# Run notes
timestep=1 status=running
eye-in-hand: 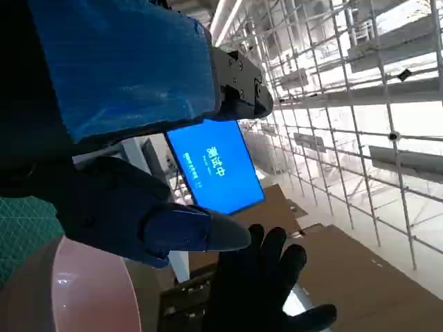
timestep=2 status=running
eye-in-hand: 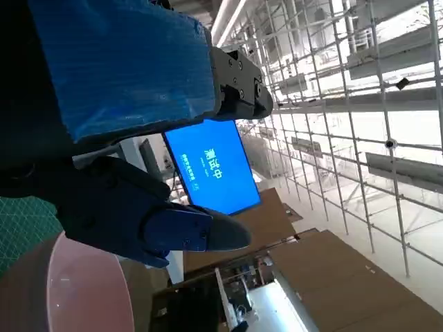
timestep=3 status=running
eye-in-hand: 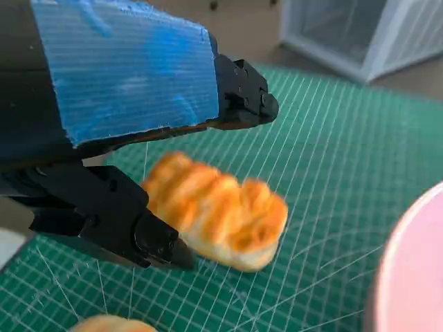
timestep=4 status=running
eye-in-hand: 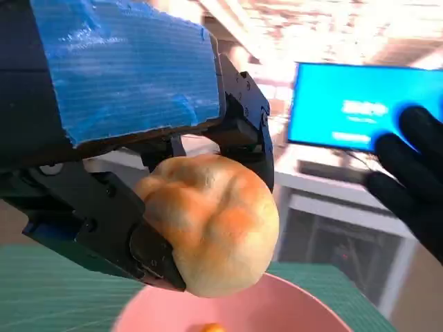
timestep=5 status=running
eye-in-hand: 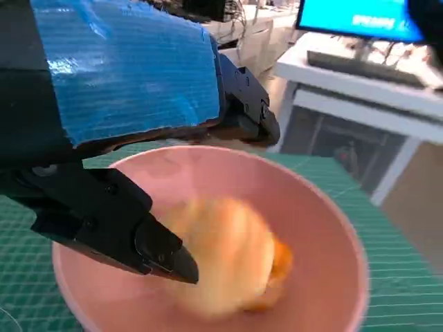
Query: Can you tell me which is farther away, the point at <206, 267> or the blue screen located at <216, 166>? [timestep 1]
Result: point at <206, 267>
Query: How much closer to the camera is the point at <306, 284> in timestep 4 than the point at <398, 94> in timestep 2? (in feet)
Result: 6.7
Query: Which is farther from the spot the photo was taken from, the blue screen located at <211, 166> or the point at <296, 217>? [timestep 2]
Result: point at <296, 217>
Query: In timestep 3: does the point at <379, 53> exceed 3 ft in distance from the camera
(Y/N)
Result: Y
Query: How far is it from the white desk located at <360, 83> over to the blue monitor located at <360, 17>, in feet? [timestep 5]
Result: 0.9
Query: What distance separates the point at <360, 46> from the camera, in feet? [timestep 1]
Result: 9.4
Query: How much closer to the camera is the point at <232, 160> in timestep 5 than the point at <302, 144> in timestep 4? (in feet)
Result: 2.9
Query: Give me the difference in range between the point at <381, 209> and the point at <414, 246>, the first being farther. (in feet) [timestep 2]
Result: 1.7
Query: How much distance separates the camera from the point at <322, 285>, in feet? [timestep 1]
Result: 7.8
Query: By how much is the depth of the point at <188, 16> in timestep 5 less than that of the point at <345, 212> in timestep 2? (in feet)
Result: 7.6
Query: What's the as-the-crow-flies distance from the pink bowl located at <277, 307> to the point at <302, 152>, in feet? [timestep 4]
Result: 4.2
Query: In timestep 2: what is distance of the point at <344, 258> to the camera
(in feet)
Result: 8.6
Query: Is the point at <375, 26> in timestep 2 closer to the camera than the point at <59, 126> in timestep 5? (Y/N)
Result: N
